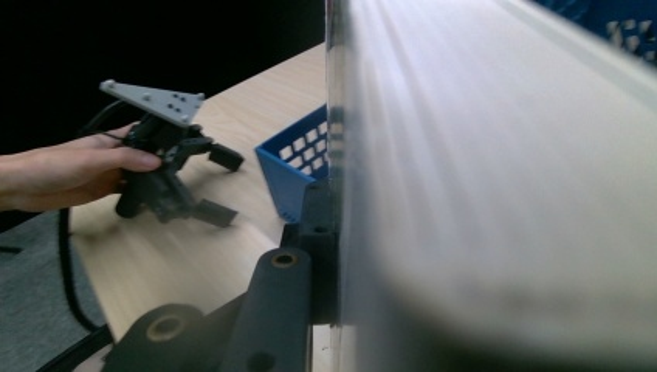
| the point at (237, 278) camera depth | 30.7 centimeters |
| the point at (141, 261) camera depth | 34.0 centimeters |
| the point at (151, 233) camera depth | 36.9 centimeters |
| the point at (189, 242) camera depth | 34.9 centimeters |
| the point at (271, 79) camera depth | 62.8 centimeters |
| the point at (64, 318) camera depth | 116.4 centimeters |
